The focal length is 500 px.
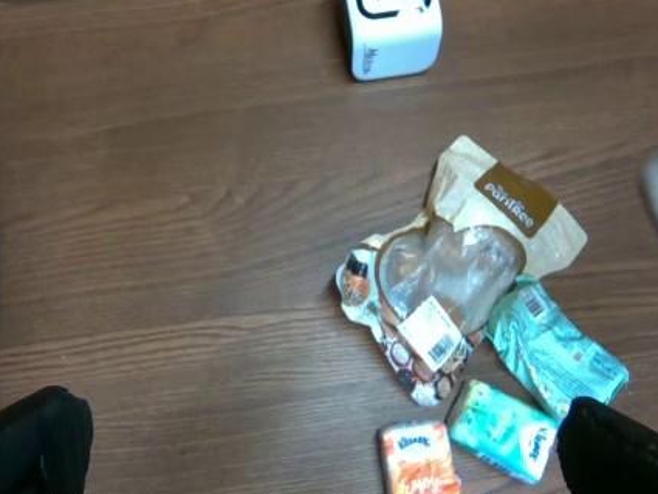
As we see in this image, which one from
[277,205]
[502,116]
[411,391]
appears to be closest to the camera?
[411,391]

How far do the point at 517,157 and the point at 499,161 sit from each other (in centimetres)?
3.0

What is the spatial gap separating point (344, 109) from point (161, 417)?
0.334 m

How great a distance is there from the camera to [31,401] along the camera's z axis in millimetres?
84

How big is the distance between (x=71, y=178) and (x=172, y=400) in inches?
9.10

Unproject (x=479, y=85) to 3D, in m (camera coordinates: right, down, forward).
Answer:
(0.157, -0.169, 0.527)

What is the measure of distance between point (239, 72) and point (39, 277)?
277mm

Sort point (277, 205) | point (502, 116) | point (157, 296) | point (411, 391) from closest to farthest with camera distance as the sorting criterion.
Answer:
point (411, 391)
point (157, 296)
point (277, 205)
point (502, 116)

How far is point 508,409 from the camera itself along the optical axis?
401mm

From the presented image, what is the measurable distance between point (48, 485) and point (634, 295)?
50.0cm

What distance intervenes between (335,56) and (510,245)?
0.876 ft

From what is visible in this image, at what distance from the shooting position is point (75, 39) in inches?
20.56

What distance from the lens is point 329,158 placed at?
49.2cm

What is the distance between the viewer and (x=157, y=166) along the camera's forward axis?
1.576 ft

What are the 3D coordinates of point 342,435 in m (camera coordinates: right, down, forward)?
(0.011, 0.154, 0.413)

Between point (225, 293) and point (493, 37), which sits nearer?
point (225, 293)

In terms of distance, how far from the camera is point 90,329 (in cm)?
43.0

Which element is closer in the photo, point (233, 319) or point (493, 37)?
point (233, 319)

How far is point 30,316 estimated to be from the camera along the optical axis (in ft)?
1.410

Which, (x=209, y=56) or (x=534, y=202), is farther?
(x=209, y=56)

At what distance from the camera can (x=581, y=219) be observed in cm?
48.4

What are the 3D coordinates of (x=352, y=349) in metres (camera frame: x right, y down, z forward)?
(0.020, 0.088, 0.436)

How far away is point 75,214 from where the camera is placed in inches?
18.17
